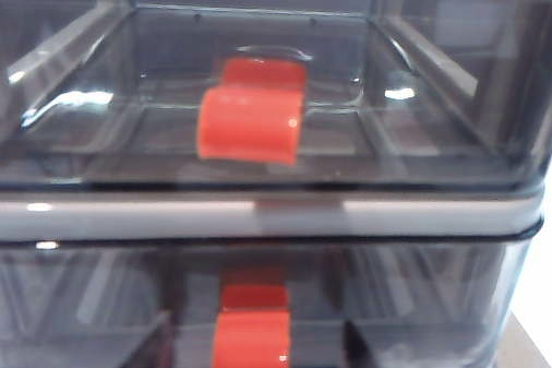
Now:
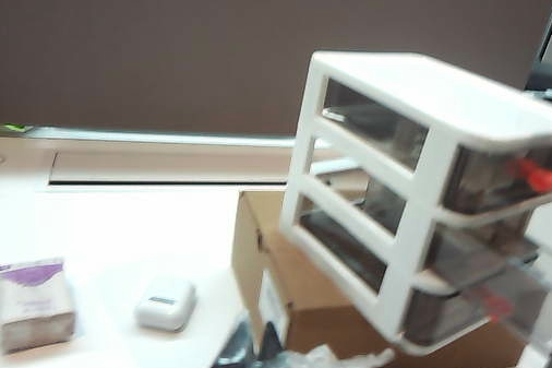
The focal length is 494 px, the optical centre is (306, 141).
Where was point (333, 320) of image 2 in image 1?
out of view
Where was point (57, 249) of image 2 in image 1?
out of view
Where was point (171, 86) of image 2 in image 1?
hidden
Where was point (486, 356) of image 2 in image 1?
out of view
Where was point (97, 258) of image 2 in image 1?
out of view
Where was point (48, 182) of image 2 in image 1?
out of view
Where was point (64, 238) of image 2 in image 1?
out of view
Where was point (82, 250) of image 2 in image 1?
out of view
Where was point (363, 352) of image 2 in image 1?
out of view
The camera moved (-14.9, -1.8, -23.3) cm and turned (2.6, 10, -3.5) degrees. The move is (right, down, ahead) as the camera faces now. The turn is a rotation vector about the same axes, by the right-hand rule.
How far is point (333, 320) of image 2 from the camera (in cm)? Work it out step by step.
Match in image 1: out of view, so can't triangulate
Depth by eye ≈ 35.8 cm
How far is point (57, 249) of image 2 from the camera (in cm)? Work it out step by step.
Match in image 1: out of view, so can't triangulate
Depth by eye ≈ 50.4 cm
